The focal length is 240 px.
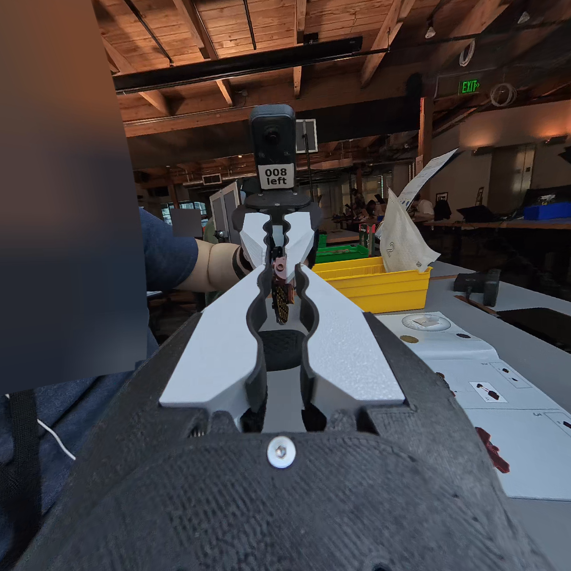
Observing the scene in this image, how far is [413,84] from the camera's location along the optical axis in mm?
4407

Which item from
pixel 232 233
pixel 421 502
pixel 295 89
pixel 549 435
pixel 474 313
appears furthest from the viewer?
pixel 295 89

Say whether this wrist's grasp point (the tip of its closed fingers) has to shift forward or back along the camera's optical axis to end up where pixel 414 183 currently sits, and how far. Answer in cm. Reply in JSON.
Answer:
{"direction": "forward", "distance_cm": 100.9}

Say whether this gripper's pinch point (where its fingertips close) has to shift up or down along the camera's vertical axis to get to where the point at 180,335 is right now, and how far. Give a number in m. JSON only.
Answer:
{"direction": "down", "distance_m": 0.031}

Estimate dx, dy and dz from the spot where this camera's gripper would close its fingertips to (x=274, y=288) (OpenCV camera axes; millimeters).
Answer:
(-5, 15, 7)

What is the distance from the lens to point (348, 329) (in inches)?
3.42

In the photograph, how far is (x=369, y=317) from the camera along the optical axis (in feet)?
0.301

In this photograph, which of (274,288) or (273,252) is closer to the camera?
(274,288)

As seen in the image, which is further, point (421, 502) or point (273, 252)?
point (273, 252)

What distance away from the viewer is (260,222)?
0.220 meters

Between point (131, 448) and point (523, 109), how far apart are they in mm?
7818

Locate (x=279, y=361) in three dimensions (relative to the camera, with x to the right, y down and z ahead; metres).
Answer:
(-0.011, 0.130, 0.411)

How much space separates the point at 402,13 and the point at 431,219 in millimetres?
2773

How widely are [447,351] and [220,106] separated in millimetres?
5653

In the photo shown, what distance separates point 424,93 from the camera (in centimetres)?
449.2

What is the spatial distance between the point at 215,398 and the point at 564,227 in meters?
2.259

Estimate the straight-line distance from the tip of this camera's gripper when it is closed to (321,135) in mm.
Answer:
5532

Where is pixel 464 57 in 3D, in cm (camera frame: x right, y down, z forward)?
(283.0, -360.8, 379.6)

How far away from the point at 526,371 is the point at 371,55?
5304 mm

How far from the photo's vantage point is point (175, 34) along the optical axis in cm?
314.9

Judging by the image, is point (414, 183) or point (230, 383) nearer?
point (230, 383)

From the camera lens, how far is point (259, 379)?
2.87 inches

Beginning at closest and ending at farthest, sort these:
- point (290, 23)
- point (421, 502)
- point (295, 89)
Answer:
point (421, 502) → point (290, 23) → point (295, 89)

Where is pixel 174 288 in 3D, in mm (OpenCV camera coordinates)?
(-211, 5, 457)

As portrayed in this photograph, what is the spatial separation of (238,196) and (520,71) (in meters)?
6.752

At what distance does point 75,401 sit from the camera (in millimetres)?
230

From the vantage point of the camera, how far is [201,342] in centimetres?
8.1
